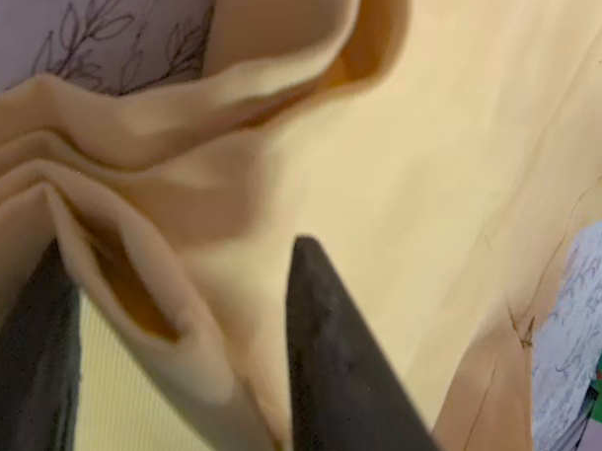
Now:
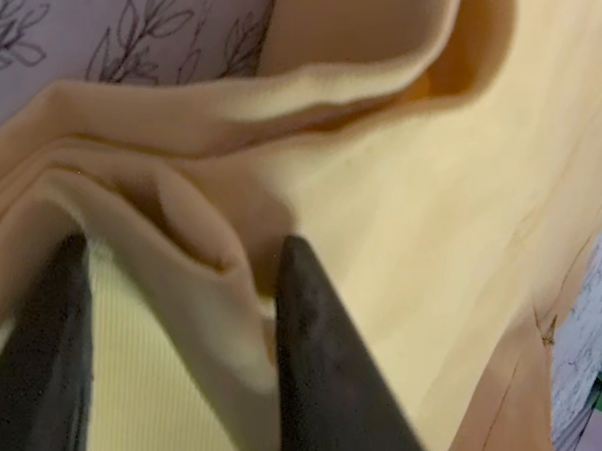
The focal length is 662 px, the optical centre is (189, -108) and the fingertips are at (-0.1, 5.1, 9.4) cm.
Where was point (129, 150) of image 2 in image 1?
[70, 142]
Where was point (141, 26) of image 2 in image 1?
[83, 29]
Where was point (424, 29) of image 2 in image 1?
[332, 18]
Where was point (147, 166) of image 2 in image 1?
[95, 160]
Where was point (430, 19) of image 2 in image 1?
[336, 9]
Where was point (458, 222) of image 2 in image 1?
[416, 220]
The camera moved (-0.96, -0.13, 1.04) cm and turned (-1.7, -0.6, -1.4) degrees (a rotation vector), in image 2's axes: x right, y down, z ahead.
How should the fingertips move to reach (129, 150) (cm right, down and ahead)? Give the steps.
Same point in image 1: (70, 142)
Lens distortion: small
Without the rotation = (70, 142) rotated by (1.7, 0.6, 1.4) degrees = (73, 117)
Parallax in x = 73 − 129 = -56 px
Pixels from centre = 73 − 189 = -116 px
Depth = (focal length × move right − pixels from centre × move ahead) ÷ parallax = (662 × (-0.96) − (-116) × 1.04) ÷ (-56) = (-635.52 − (-120.64)) ÷ (-56) = -514.88 ÷ (-56) = 9.2 cm
Right of the camera ≈ -0.8 cm
Down from the camera ≈ 3.3 cm
From the fingertips = (right, down, depth) − fingertips = (-0.8, 3.3, 9.2) − (-0.1, 5.1, 9.4) = (-0.7, -1.8, -0.2) cm
Would the fingertips close on that exact spot? maybe
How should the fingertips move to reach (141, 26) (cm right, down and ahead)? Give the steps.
Same point in image 1: (83, 29)
Lens distortion: small
Without the rotation = (83, 29) rotated by (1.7, 0.6, 1.4) degrees = (88, 6)
Parallax in x = 88 − 141 = -53 px
Pixels from centre = 88 − 189 = -101 px
Depth = (focal length × move right − pixels from centre × move ahead) ÷ parallax = (662 × (-0.96) − (-101) × 1.04) ÷ (-53) = (-635.52 − (-105.04)) ÷ (-53) = -530.48 ÷ (-53) = 10.0 cm
Right of the camera = (x − centre x) × depth ÷ focal length = (141 − 189) × 10.0 ÷ 662 = -0.7 cm
Down from the camera = (y − centre y) × depth ÷ focal length = (26 − (-108)) × 10.0 ÷ 662 = 2.0 cm
From the fingertips = (right, down, depth) − fingertips = (-0.7, 2.0, 10.0) − (-0.1, 5.1, 9.4) = (-0.6, -3.1, 0.6) cm
Would the fingertips close on that exact spot? no
